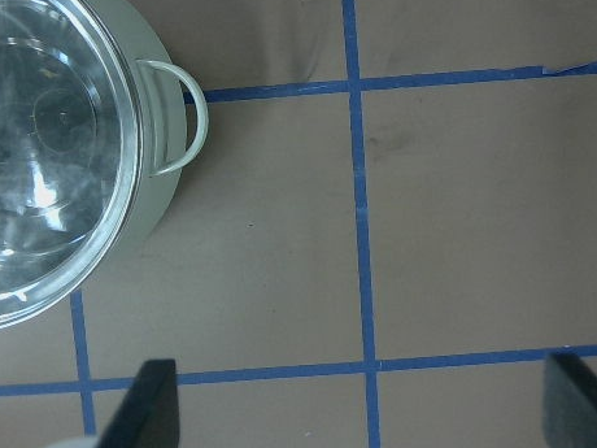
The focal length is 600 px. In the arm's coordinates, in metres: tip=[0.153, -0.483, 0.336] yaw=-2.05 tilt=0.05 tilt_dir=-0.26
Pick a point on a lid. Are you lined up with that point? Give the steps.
Lid: pixel (17, 134)
Going straight down, the gripper lands at: (331, 198)
Offset right in the picture ≈ -0.195 m
Offset up in the picture ≈ 0.059 m
Picture right, in the arm's axes = (cos(yaw), sin(yaw)) = (cos(-2.05), sin(-2.05)) = (-0.461, -0.887)
Picture up, in the arm's axes = (-sin(yaw), cos(yaw)) = (0.887, -0.461)
Move = offset right * picture right + offset up * picture up = -0.195 * (-0.461, -0.887) + 0.059 * (0.887, -0.461) = (0.142, 0.146) m
Target = tip + move = (0.153, -0.483) + (0.142, 0.146) = (0.295, -0.337) m
Distance to move = sqrt(0.142^2 + 0.146^2) = 0.204 m
Lined up (within 0.02 m)? 0.204 >= 0.02, so no
